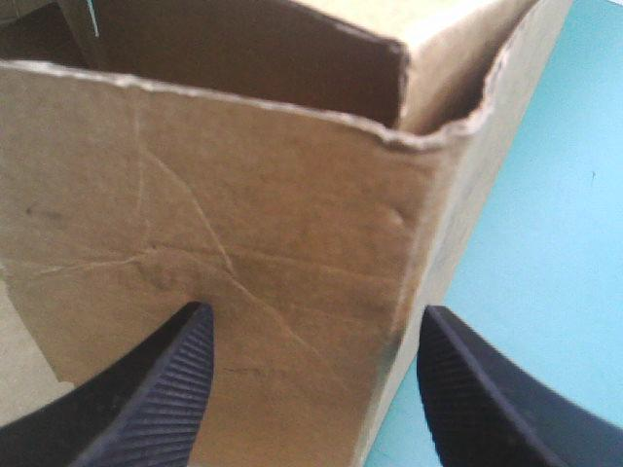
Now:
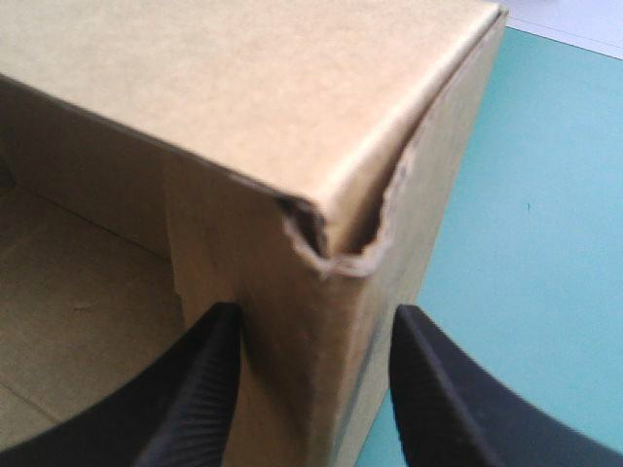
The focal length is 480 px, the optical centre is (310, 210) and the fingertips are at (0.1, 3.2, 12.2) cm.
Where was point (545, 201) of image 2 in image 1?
[612, 171]
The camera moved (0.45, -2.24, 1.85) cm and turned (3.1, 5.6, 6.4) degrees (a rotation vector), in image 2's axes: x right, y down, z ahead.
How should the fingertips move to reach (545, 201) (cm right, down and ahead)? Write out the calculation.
In image 1: (612, 171)
Lens distortion: small
With the camera's turn undone = (612, 171) rotated by (-3.1, -5.6, -6.4) degrees = (545, 169)
Disparity in y = 169 − 201 = -32 px
Pixels from centre = 169 − 210 = -41 px
Depth = (focal length × move down − pixels from centre × move ahead) ÷ disparity = (480 × (-2.24) − (-41) × 1.85) ÷ (-32) = (-1075.2 − (-75.85)) ÷ (-32) = -999.35 ÷ (-32) = 31.2 cm
Right of the camera ≈ 15.1 cm
Down from the camera ≈ -0.6 cm
From the fingertips = (right, down, depth) − fingertips = (15.1, -0.6, 31.2) − (0.1, 3.2, 12.2) = (15.0, -3.8, 19.0) cm
Between the fingers? no
